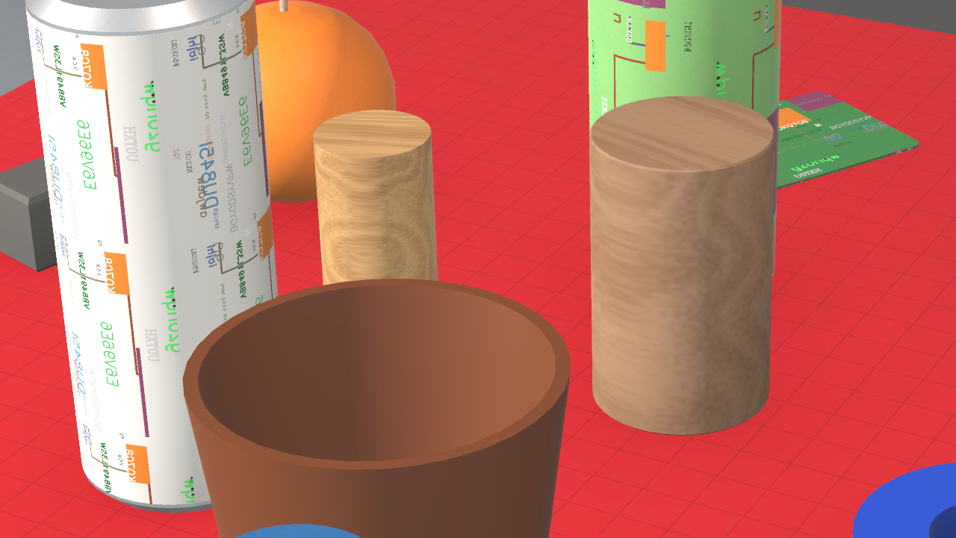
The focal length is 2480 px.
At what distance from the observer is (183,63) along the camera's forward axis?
0.56 meters

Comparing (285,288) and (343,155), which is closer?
(343,155)

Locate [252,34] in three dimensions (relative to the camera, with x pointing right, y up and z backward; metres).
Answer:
(-0.053, 0.055, -0.578)

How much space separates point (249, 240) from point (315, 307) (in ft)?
0.23

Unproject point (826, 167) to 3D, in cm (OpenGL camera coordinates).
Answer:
(11.0, 3.2, -78.6)

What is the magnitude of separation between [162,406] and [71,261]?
4.1 centimetres

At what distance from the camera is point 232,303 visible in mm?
595

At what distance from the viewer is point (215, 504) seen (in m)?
0.49

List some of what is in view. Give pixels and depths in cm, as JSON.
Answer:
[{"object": "cylinder", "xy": [681, 263], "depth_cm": 62.0}]

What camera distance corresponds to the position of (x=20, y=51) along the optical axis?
2887mm

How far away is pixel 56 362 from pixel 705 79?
7.71 inches

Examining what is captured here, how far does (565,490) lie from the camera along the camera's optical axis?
62.2 cm

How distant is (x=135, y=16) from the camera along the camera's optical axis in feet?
1.83

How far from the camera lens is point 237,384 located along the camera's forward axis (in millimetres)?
517

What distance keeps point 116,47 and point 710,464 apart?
0.614 ft

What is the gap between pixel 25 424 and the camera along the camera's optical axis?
65.9cm

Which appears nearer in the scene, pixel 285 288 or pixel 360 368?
pixel 360 368

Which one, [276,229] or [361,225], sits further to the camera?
[276,229]
